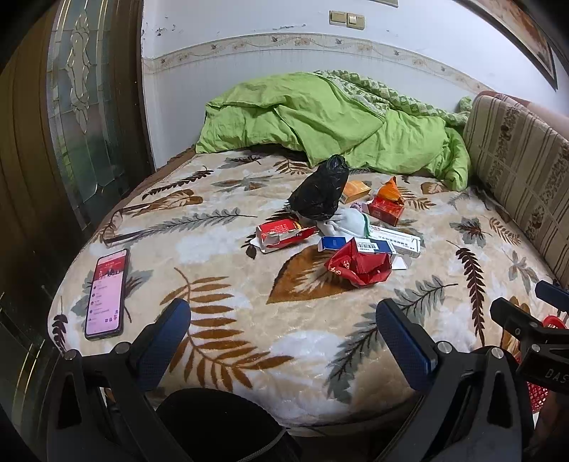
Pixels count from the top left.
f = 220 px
Question: Out of the crumpled red foil wrapper at (359, 266) and the black plastic bag at (320, 194), which one is the farther away? Reply in plain English.
Answer: I think the black plastic bag.

Question: Estimate the camera's range to the leaf-patterned blanket at (221, 299). Reply in plain English.
Answer: Depth: 25.8 centimetres.

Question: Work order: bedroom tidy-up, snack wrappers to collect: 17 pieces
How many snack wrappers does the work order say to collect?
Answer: The work order says to collect 17 pieces.

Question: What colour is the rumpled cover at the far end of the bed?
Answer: The rumpled cover is bright green.

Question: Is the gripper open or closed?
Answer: The gripper is open, with its dark fingers spread apart.

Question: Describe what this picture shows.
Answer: A robot gripper faces a bed with a leaf-print cover, where a phone lies to the left and a pile of wrappers, packets and a black bag sits near the middle.

